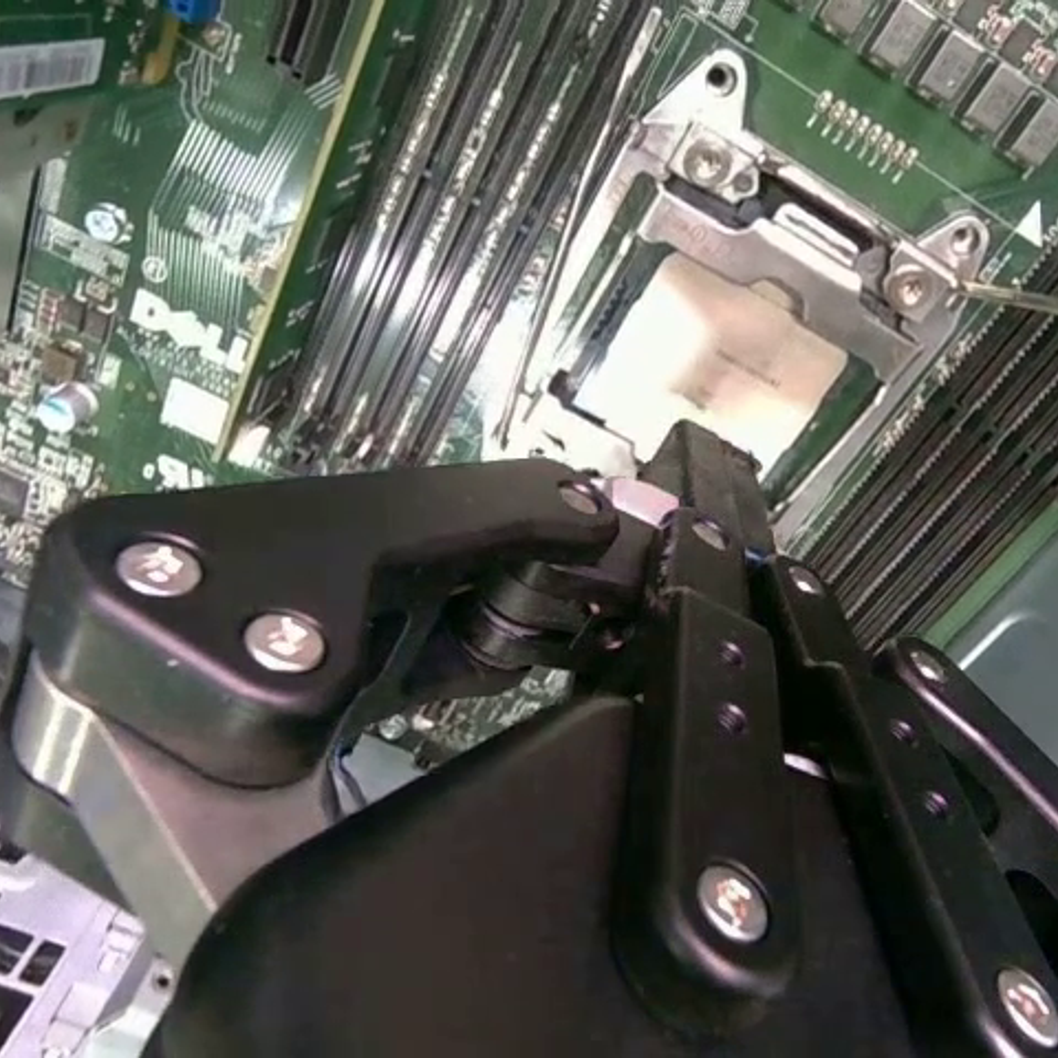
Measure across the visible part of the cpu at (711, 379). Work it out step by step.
Actual size: about 4.4 cm
Opposite edges: (625, 322), (797, 437)
Size in the image = sqrt((797 - 625)^2 + (437 - 322)^2) = 207 px
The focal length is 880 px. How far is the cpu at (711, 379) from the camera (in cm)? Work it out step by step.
Depth = focal length * actual size / size in the image = 880 * 4.4 / 207 = 18.7 cm
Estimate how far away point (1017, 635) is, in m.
0.204
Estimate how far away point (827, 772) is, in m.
0.094
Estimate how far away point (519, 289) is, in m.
0.178
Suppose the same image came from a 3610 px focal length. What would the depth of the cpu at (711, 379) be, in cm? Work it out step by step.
Depth = focal length * actual size / size in the image = 3610 * 4.4 / 207 = 76.7 cm
